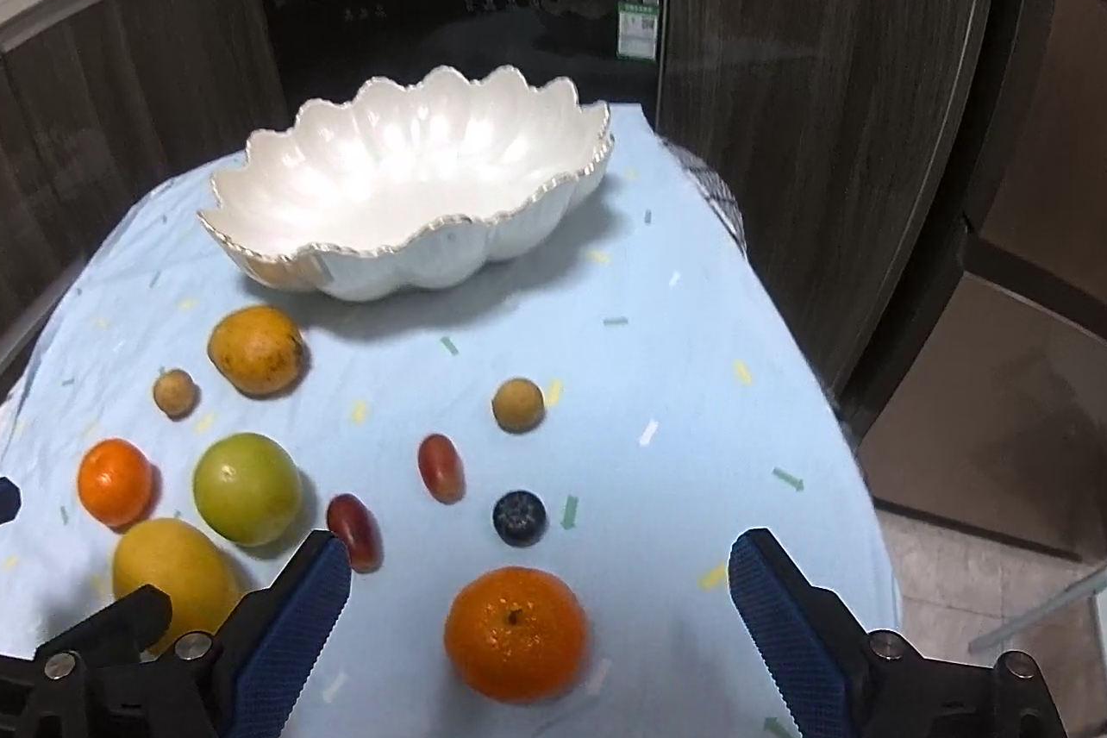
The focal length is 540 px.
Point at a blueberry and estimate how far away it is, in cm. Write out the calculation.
Pixel: (519, 515)
Edge pixels: (519, 490), (519, 546)
Apparent size = 546 - 490 = 56 px
Real size: about 2.2 cm
Distance = focal length * real size / apparent size = 540 * 2.2 / 56 = 21.2 cm
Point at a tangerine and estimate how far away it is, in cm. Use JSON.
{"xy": [514, 628], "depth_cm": 15.1}
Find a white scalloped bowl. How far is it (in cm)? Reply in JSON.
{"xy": [394, 188], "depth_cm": 39.3}
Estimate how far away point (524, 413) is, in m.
0.235
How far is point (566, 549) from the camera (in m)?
0.204
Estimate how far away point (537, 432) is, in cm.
24.3
